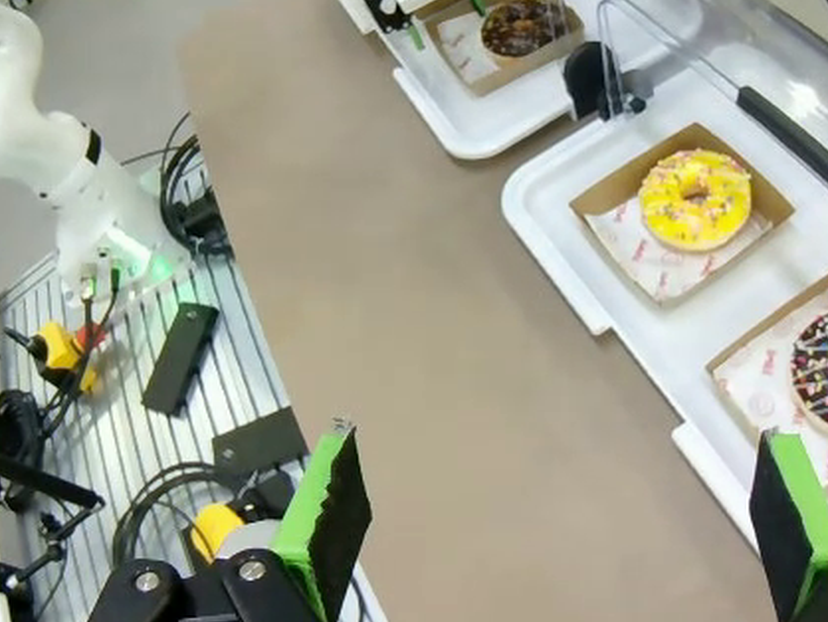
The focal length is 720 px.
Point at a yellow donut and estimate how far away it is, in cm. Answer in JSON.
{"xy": [694, 197], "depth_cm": 58.8}
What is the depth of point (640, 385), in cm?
54.6
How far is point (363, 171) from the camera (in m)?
0.73
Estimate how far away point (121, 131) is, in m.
2.28
